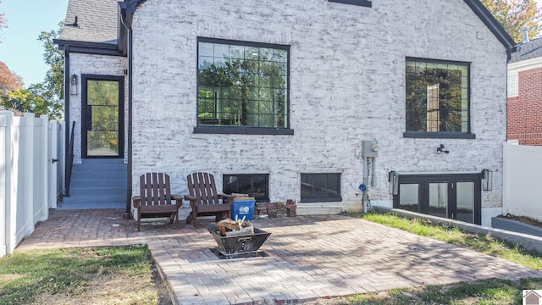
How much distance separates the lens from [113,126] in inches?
469

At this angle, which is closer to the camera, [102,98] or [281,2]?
[281,2]

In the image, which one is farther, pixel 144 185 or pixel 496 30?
pixel 496 30

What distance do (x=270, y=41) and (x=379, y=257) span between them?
17.3 feet

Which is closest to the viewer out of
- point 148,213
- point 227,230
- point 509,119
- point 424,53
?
point 227,230

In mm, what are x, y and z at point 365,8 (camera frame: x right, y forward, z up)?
(2179, 9898, 3332)

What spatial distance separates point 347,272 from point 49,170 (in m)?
6.61

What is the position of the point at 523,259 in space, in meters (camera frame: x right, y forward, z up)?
(3.32, 5.63, -1.41)

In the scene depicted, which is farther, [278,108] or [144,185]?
[278,108]

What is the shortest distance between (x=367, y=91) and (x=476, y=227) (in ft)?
12.9

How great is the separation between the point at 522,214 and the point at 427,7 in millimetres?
5722

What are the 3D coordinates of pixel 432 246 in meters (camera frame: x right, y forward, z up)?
(2.38, 6.34, -1.38)

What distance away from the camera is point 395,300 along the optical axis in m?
3.99

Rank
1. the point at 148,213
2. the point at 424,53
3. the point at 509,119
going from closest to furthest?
1. the point at 148,213
2. the point at 424,53
3. the point at 509,119

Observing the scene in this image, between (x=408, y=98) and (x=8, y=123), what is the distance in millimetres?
8312

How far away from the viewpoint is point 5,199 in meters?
5.34

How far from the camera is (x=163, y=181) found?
26.0 feet

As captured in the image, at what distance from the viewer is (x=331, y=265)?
517 centimetres

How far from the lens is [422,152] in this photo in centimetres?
1038

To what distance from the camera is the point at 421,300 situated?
402 cm

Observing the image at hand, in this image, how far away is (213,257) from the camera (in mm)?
5453

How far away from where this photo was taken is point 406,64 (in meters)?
10.3

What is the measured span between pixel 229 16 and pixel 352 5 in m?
2.94
